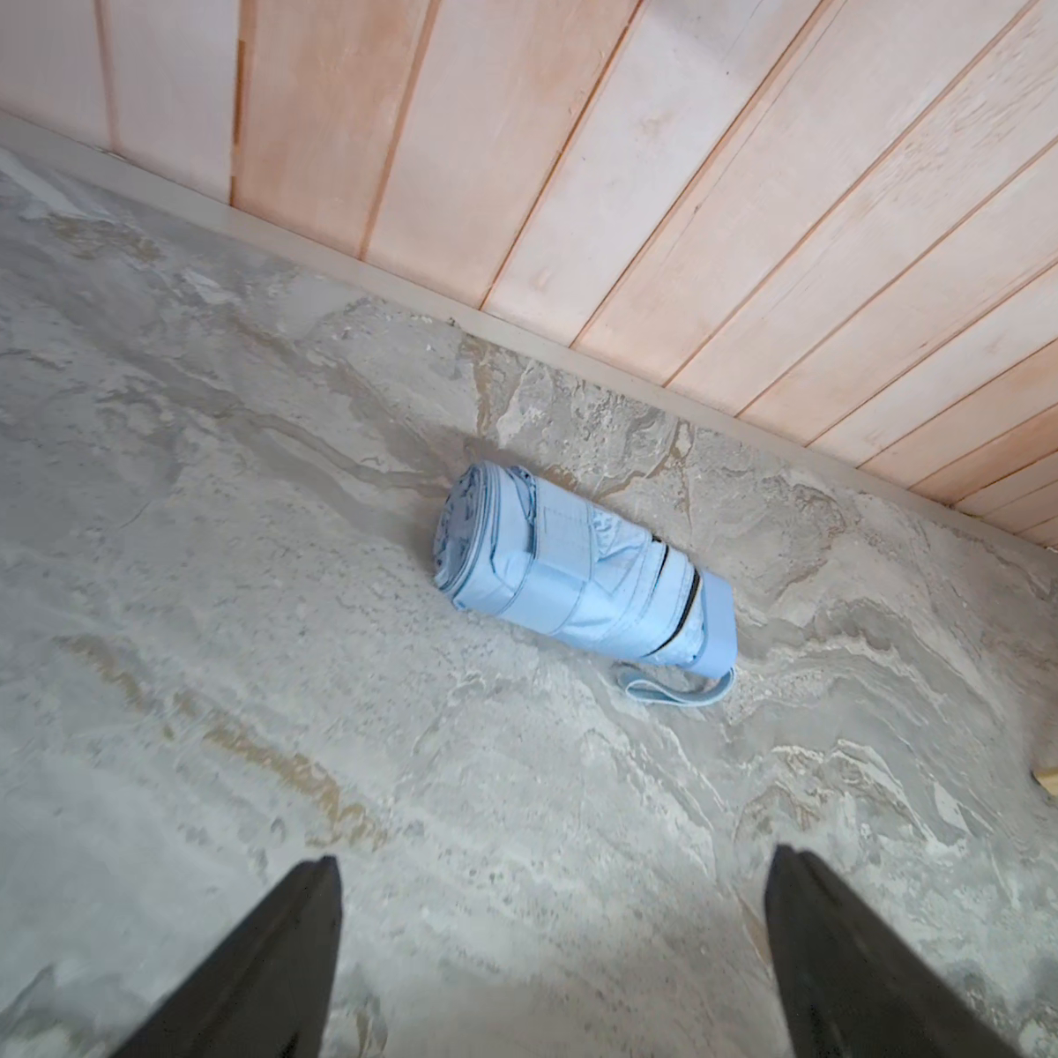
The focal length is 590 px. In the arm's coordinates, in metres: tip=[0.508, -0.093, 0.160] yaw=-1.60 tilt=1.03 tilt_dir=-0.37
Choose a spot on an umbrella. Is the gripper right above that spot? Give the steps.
Umbrella: pixel (579, 581)
Where the gripper would land: (359, 873)
Error right in the image ≈ 0.066 m
Error up in the image ≈ 0.100 m
Image right, in the arm's axes = (cos(yaw), sin(yaw)) = (cos(-1.60), sin(-1.60)) = (-0.029, -1.000)
Image up, in the arm's axes = (-sin(yaw), cos(yaw)) = (1.000, -0.029)
Move = error right × image right + error up × image up = 0.066 × (-0.029, -1.000) + 0.100 × (1.000, -0.029) = (0.098, -0.069) m
Goal = tip + move = (0.508, -0.093) + (0.098, -0.069) = (0.606, -0.162) m
Distance to move = √(0.098² + (-0.069)²) = 0.120 m
Lined up (within 0.02 m)? 0.120 ≥ 0.02, so no
